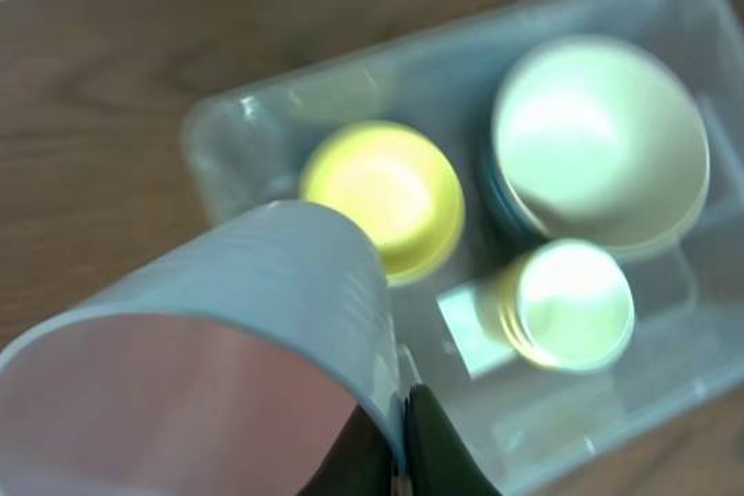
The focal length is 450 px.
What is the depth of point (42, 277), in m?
0.363
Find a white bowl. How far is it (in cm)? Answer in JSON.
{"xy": [601, 152], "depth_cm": 38.1}
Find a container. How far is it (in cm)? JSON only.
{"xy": [730, 291], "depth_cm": 43.4}
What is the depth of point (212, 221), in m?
0.386
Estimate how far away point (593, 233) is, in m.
0.370
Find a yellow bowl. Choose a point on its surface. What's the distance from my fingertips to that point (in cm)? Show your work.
Where the fingertips would meet: pixel (384, 407), depth: about 9.5 cm
Yellow bowl: pixel (378, 172), depth: about 37.3 cm
Forward = object depth - fingertip depth = 37.3 - 9.5 = 27.8 cm
Right of the fingertips: about -0.8 cm
Down from the fingertips: about -9.7 cm
Straight-line distance = sqrt(forward^2 + right^2 + down^2) = sqrt(27.8^2 + (-0.8)^2 + (-9.7)^2) = 29.5 cm
